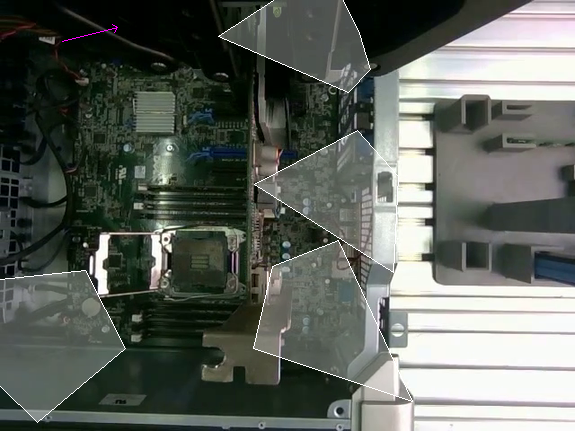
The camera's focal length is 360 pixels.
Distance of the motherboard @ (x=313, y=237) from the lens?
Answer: About 36.9 centimetres.
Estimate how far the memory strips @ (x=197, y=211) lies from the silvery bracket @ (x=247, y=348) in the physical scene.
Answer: Estimated: 27.9 centimetres.
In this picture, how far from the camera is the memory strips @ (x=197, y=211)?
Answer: About 37.5 centimetres.
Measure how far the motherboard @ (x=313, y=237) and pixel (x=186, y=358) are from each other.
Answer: My estimate is 17.6 centimetres.
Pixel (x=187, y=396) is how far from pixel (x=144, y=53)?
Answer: It's about 24.9 centimetres.
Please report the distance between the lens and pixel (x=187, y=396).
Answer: It's about 26.2 centimetres away.
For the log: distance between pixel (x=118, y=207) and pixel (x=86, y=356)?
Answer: My estimate is 15.1 centimetres.
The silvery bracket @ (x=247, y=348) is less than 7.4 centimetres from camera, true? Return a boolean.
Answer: false
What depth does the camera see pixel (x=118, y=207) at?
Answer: 37.6 centimetres from the camera.
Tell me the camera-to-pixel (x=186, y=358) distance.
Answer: Approximately 34.9 centimetres.
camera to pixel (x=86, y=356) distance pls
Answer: Around 34.3 centimetres.
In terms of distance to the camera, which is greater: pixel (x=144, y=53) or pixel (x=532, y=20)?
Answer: Looks like pixel (x=532, y=20).
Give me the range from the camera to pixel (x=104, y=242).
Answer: I'd estimate 32.9 centimetres.
